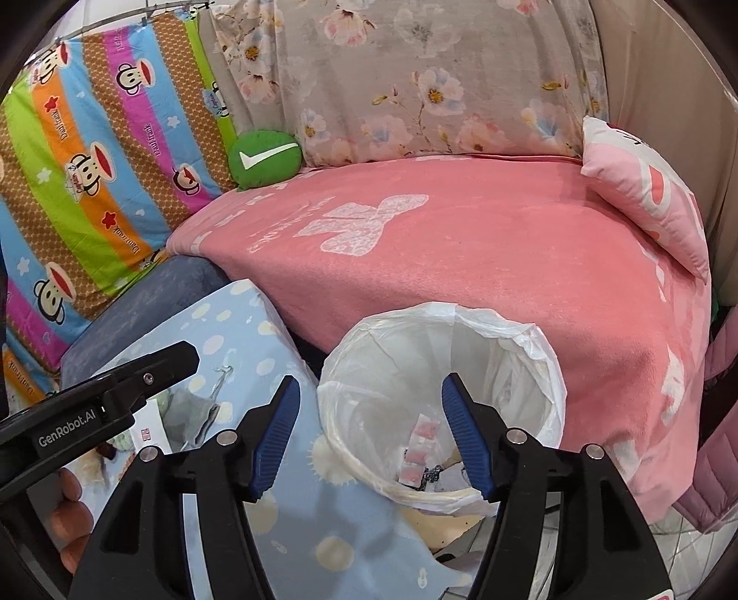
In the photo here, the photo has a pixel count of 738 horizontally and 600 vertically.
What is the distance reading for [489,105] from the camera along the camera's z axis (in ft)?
2.089

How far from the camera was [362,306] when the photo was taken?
457mm

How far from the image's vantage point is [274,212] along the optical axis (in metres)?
0.777

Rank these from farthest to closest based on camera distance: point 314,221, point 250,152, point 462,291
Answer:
1. point 250,152
2. point 314,221
3. point 462,291

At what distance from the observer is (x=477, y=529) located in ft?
1.092

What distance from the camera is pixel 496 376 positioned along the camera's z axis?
350 mm

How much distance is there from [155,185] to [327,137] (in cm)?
74.7

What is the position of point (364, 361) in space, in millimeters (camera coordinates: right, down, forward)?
(-8, 65, 362)

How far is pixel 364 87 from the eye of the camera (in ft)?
2.559

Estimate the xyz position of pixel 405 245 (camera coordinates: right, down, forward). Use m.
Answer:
(0.056, -0.105, 0.456)

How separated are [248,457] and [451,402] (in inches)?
3.08

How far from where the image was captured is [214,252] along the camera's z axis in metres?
0.730

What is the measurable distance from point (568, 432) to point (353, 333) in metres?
0.337

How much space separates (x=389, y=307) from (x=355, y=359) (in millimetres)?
110

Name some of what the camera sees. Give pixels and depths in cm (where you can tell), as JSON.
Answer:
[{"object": "white plastic bag", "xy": [443, 369]}, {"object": "blue dotted table", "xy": [240, 324], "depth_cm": 46.1}]

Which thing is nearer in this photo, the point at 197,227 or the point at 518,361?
the point at 518,361

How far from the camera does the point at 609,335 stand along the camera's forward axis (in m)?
0.241

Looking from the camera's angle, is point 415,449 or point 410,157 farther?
point 410,157
